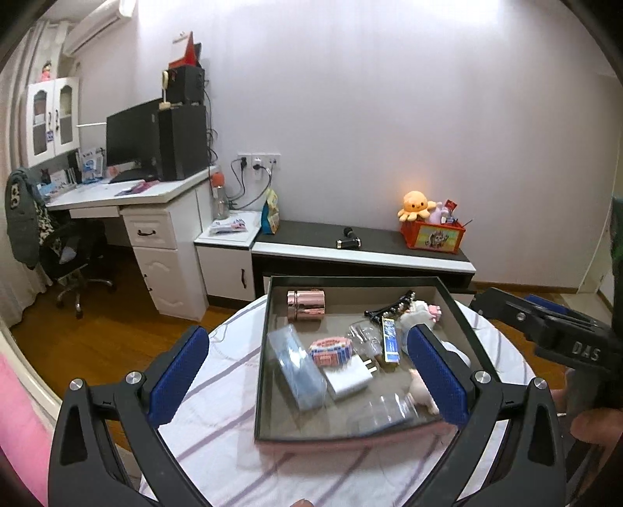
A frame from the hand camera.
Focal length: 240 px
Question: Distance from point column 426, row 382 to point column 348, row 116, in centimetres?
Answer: around 127.2cm

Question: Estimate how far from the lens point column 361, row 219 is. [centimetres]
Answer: around 136.0cm

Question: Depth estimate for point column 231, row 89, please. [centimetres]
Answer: around 102.7cm

